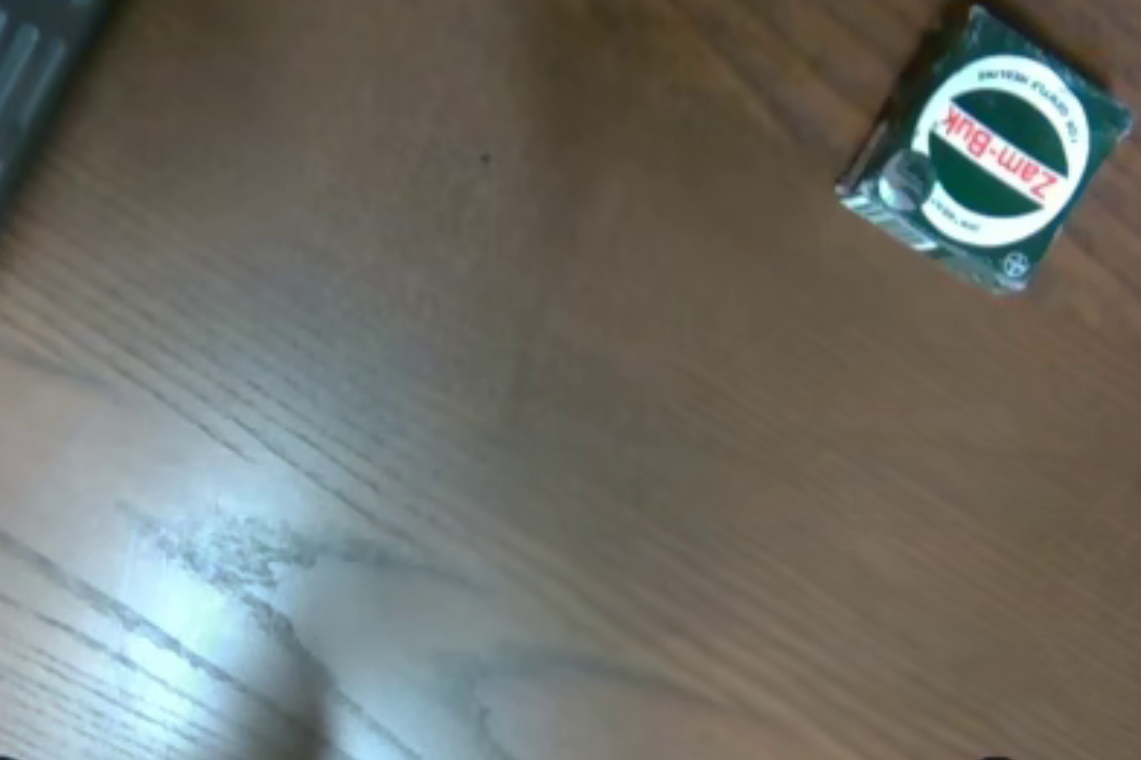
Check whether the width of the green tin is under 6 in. yep
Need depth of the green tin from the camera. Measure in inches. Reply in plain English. It's about 11.4 in away.
